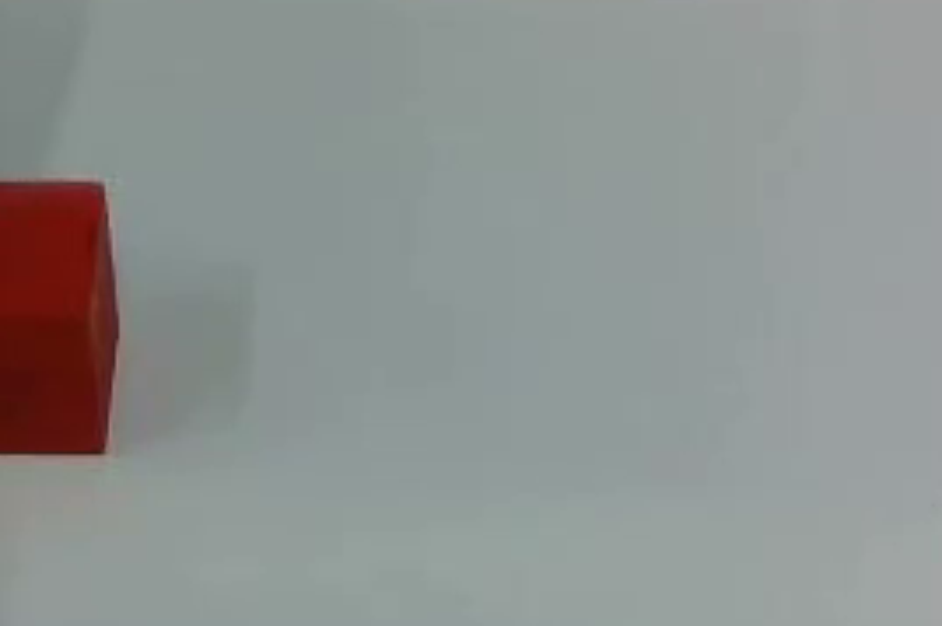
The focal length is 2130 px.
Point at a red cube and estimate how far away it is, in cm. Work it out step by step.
Position in the image: (5, 288)
Opposite edges: (1, 183), (1, 452)
Size in pixels = 452 - 183 = 269 px
True size ≈ 6.6 cm
Depth = focal length * true size / size in pixels = 2130 * 6.6 / 269 = 52.3 cm
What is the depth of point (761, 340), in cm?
54.5
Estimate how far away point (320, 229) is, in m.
0.58
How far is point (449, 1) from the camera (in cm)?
64.4
